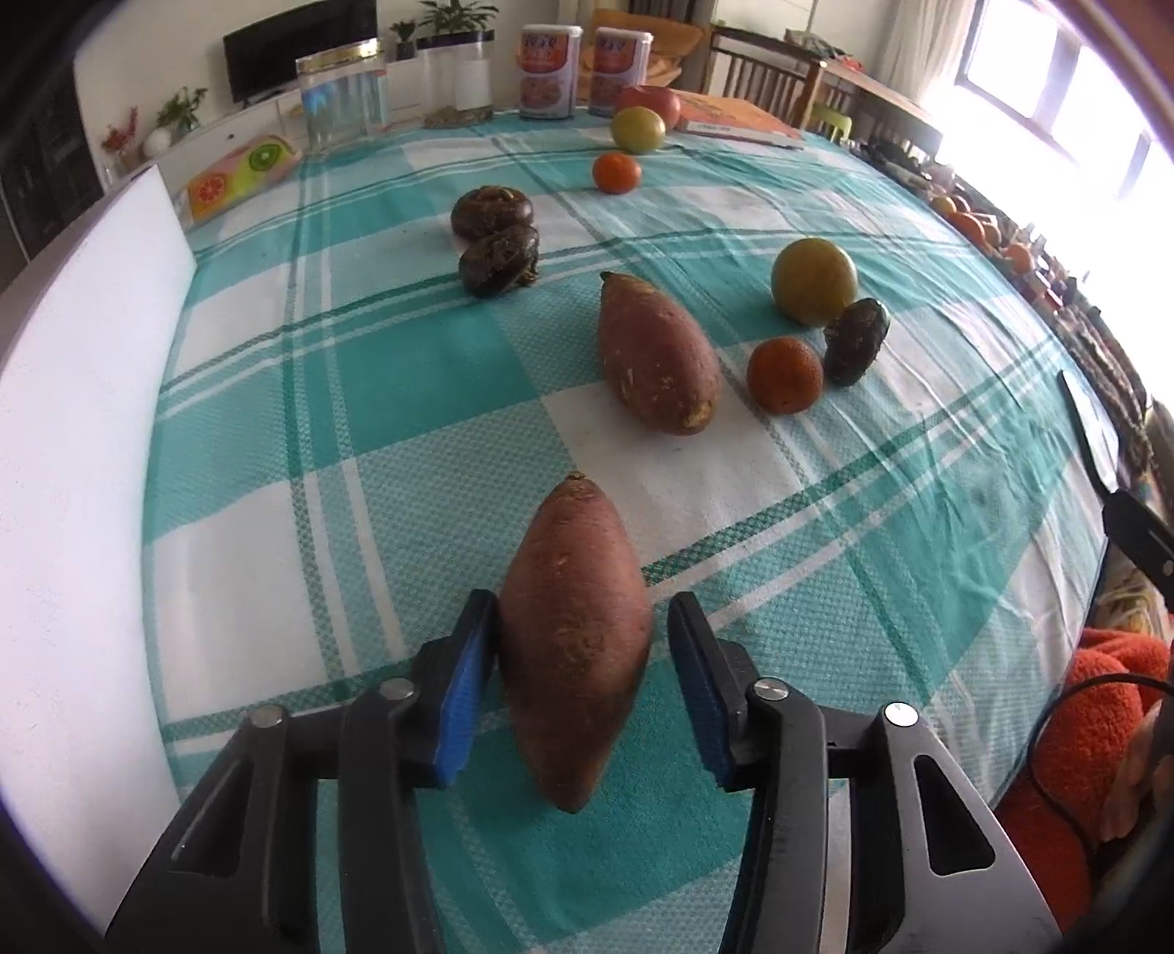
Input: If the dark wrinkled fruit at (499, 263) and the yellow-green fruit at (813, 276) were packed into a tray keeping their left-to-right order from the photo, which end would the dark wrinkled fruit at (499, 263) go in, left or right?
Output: Left
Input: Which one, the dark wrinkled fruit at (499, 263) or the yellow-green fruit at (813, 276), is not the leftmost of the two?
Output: The yellow-green fruit
